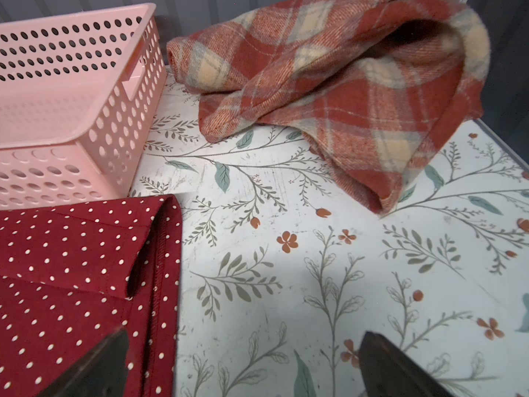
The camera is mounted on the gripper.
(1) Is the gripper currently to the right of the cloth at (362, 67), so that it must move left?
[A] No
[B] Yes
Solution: [A] No
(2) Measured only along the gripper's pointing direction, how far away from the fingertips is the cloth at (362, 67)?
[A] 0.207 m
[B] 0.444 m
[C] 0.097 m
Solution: [A] 0.207 m
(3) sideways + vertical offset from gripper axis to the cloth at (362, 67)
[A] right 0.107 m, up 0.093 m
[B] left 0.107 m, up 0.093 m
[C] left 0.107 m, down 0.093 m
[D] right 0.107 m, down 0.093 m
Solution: [A] right 0.107 m, up 0.093 m
